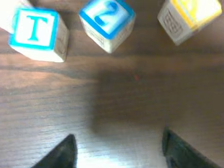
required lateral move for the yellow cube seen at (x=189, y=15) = right
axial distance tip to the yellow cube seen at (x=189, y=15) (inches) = 2.2
